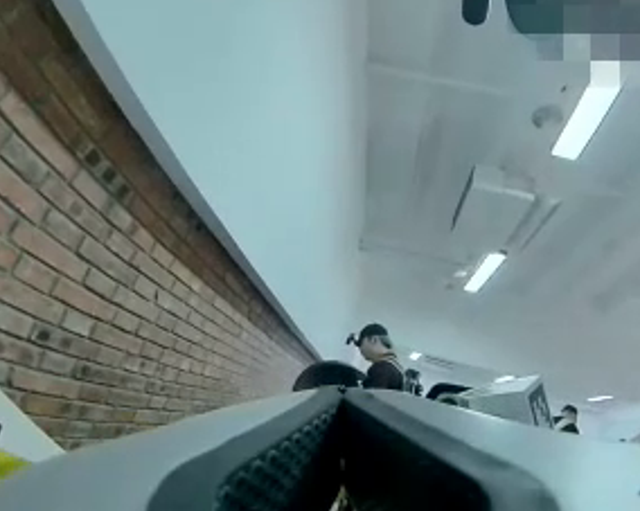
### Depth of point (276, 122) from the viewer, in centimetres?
126.4 cm

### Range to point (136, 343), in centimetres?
104.9 cm

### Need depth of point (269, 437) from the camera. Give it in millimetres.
82 mm

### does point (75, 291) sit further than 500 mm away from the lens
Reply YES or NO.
YES

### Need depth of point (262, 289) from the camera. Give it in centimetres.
176.2 cm

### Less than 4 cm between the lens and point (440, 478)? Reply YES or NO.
NO

